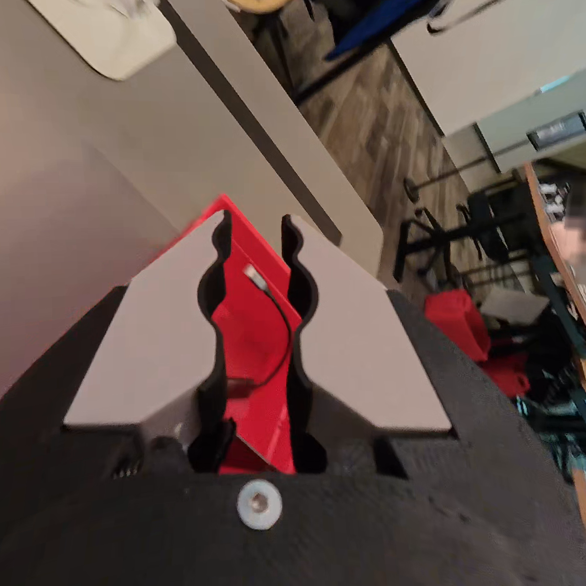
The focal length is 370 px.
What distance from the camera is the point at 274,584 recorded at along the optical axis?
0.154 feet

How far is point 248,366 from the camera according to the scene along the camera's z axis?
429 millimetres

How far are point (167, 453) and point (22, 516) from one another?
0.81 inches

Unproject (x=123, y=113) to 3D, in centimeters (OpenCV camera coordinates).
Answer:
(-18.9, -20.2, 36.8)

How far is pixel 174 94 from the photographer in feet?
1.412

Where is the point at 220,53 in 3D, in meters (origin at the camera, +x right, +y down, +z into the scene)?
(-0.116, -0.377, 0.522)

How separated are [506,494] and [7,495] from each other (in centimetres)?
7.4

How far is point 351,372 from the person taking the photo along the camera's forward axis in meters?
0.077

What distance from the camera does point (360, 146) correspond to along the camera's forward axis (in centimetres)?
268.8

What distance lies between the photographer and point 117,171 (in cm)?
34.9

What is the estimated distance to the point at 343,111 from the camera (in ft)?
8.475

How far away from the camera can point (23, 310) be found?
0.869 feet

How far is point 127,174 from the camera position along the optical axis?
35.7 centimetres

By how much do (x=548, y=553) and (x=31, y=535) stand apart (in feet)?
0.221

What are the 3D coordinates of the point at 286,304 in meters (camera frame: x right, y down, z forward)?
(-0.010, 0.008, 0.392)
